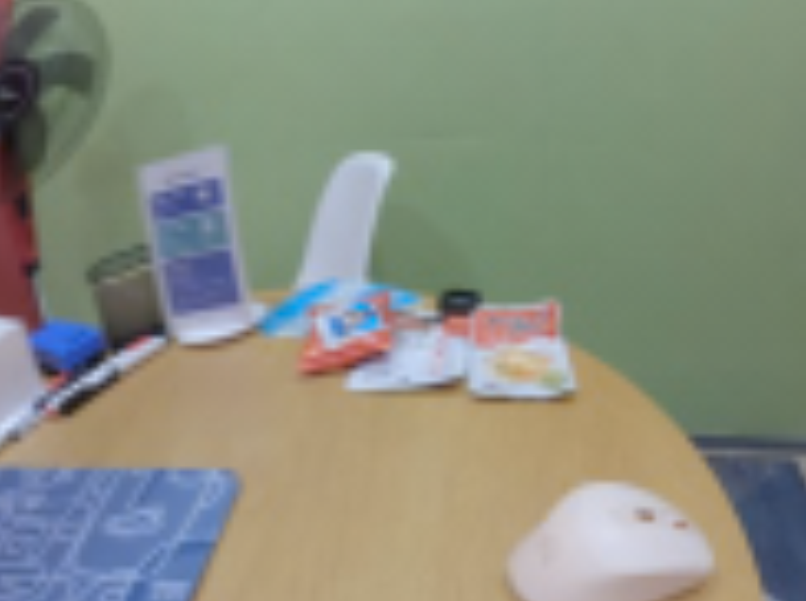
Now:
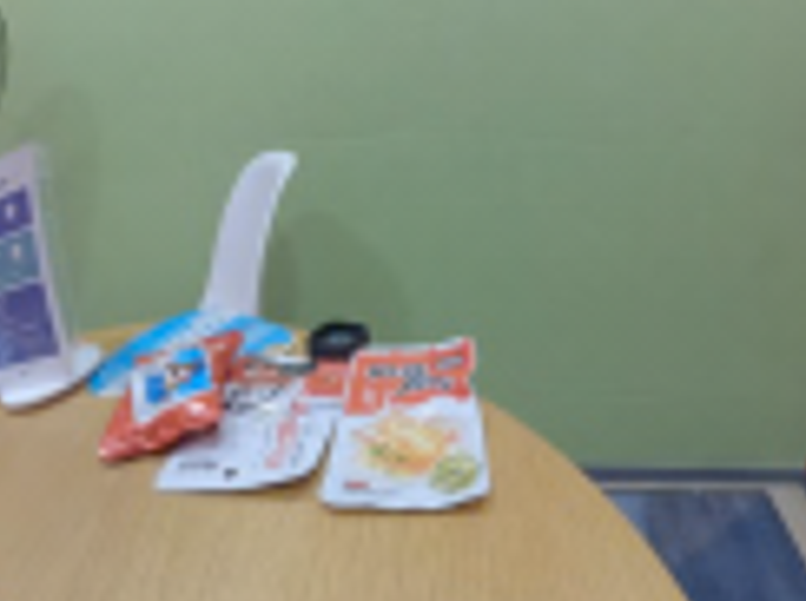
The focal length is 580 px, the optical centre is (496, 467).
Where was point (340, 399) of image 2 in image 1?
[468, 338]
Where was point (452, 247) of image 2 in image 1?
[515, 236]
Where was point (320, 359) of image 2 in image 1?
[449, 313]
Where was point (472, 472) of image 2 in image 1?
[564, 379]
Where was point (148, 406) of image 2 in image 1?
[334, 337]
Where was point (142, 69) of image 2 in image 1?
[231, 73]
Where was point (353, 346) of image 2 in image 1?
[470, 305]
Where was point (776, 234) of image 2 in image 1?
[797, 226]
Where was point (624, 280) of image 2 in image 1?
[664, 266]
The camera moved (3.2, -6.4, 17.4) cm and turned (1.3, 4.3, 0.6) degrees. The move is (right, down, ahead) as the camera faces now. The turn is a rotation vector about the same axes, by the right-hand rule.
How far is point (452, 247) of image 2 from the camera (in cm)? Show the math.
Match in image 1: (515, 236)
Lens distortion: too large to triangulate
Depth: about 108.2 cm
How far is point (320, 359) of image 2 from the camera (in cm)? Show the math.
Match in image 1: (449, 313)
Lens distortion: too large to triangulate
Depth: about 38.7 cm
